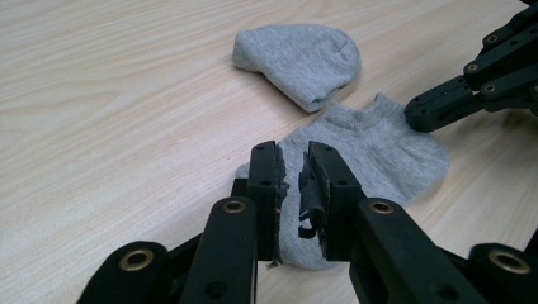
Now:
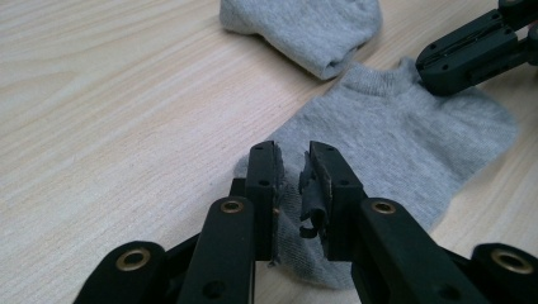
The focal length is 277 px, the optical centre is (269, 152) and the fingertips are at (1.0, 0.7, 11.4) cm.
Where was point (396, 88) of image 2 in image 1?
[365, 124]
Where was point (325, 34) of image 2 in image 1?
[313, 77]
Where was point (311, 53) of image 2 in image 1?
[300, 92]
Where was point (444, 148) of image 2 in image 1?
[396, 174]
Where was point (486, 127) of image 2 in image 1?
[428, 160]
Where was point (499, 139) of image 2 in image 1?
[435, 171]
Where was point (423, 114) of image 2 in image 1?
[382, 147]
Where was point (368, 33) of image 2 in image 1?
[348, 78]
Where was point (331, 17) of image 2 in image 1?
[320, 63]
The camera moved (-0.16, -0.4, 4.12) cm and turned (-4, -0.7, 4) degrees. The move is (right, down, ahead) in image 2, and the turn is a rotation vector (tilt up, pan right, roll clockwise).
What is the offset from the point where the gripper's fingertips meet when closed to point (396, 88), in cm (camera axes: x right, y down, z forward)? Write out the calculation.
In image 1: (365, 124)
Lens distortion: small
With the camera's turn undone = (365, 124) rotated by (4, 0.7, -4) degrees = (367, 97)
Parallax in x = 367 - 396 = -29 px
Pixels from centre = 367 - 269 = 98 px
Depth = (focal length · move right - pixels from centre · move ahead) / parallax = (277 · (-0.16) - 98 · 4.12) / (-29) = (-44.32 - 403.76) / (-29) = -448.08 / (-29) = 15.5 cm
Right of the camera = (x - centre x) · depth / focal length = (396 - 269) · 15.5 / 277 = 7.1 cm
Down from the camera = (y - centre y) · depth / focal length = (88 - 152) · 15.5 / 277 = -3.6 cm
Offset = (right, down, depth) - fingertips = (7.1, -3.6, 15.5) - (1.0, 0.7, 11.4) = (6.1, -4.3, 4.1) cm
If I closed now, would that point be between the fingertips? no
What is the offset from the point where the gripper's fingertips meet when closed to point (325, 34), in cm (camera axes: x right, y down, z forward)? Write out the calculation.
In image 1: (313, 77)
Lens distortion: small
With the camera's turn undone = (313, 77) rotated by (4, 0.7, -4) degrees = (311, 53)
Parallax in y = 53 - 34 = 19 px
Pixels from centre = 53 - 152 = -99 px
Depth = (focal length · move down - pixels from centre · move ahead) / parallax = (277 · (-0.4) - (-99) · 4.12) / 19 = (-110.8 - (-407.88)) / 19 = 297.08 / 19 = 15.6 cm
Right of the camera = (x - centre x) · depth / focal length = (325 - 269) · 15.6 / 277 = 3.2 cm
Down from the camera = (y - centre y) · depth / focal length = (34 - 152) · 15.6 / 277 = -6.6 cm
Offset = (right, down, depth) - fingertips = (3.2, -6.6, 15.6) - (1.0, 0.7, 11.4) = (2.2, -7.3, 4.2) cm
If I closed now, would that point be between the fingertips? no
